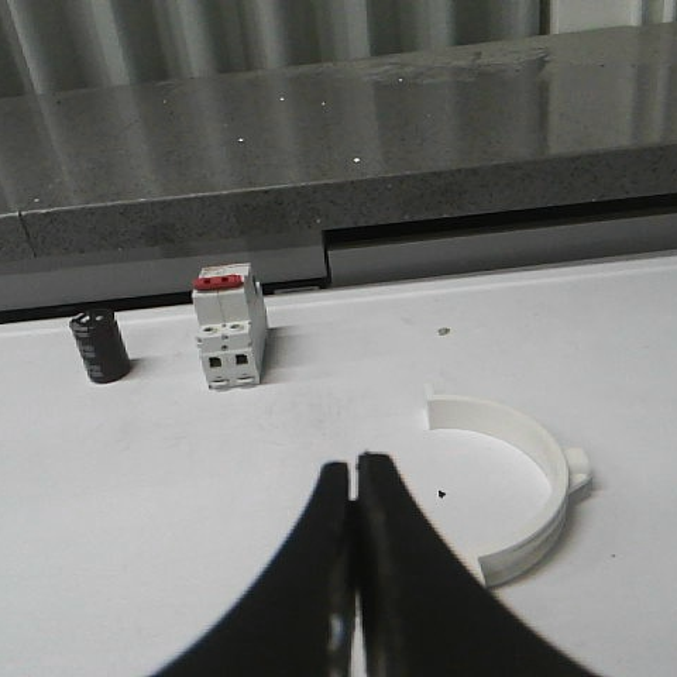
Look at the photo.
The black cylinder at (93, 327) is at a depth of 47.6 cm.
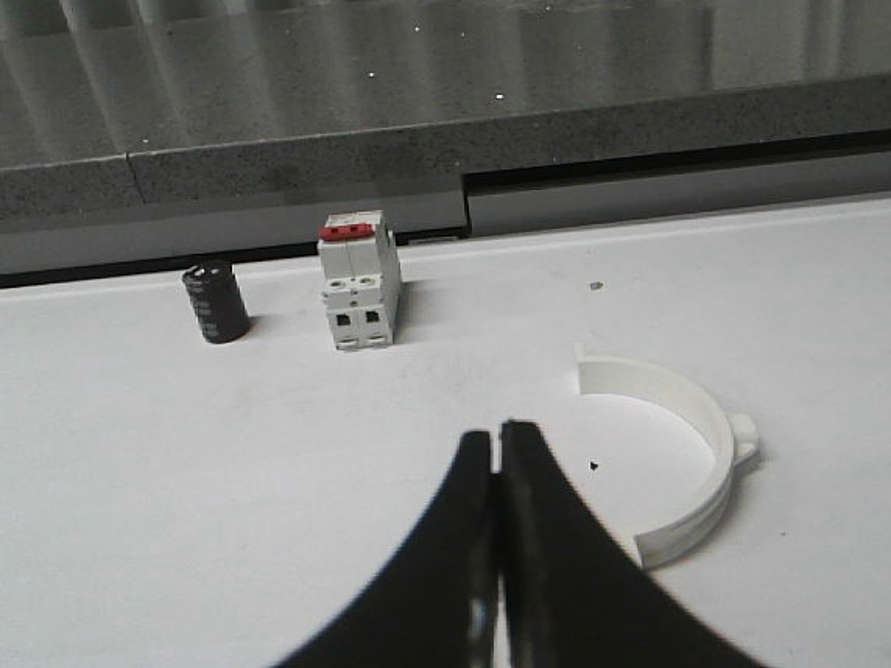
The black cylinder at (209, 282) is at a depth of 47.5 cm.
